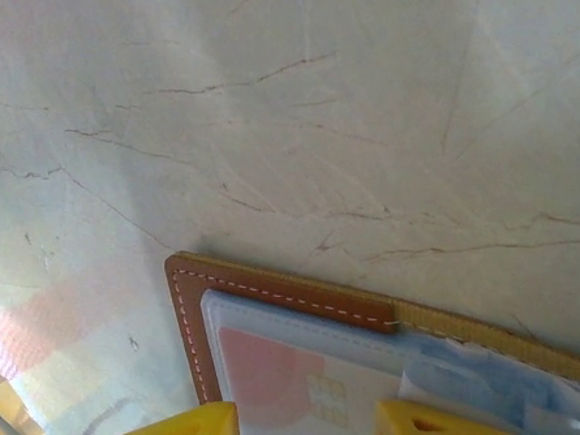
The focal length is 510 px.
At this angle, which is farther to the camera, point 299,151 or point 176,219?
point 176,219

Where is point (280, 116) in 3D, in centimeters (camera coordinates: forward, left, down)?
(8.8, 0.2, -1.7)

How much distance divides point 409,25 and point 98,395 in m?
0.203

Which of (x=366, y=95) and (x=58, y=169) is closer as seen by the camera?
(x=366, y=95)

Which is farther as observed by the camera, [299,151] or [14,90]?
[14,90]

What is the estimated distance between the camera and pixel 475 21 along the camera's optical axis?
0.062 meters

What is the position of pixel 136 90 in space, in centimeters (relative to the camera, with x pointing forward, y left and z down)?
(11.1, 3.3, -2.7)

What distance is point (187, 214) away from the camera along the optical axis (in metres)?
0.117

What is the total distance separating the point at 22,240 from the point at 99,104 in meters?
0.097

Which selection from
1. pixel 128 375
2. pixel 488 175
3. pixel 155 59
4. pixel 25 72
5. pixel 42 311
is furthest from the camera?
pixel 42 311

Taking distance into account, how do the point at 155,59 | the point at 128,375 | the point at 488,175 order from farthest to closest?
the point at 128,375, the point at 155,59, the point at 488,175

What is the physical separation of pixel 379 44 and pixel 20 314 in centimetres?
22.6

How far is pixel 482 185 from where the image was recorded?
7.0cm

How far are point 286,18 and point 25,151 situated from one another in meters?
0.114

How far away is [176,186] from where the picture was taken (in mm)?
115

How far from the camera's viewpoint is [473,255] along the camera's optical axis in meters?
0.075

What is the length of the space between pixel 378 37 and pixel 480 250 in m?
0.034

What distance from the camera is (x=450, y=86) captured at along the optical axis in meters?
0.067

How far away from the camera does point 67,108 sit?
0.132m

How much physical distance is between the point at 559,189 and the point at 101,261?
0.433ft

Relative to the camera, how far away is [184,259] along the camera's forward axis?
118 mm

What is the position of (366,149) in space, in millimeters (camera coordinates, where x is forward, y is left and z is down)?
(79, -12, -11)

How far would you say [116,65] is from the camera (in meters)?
0.111
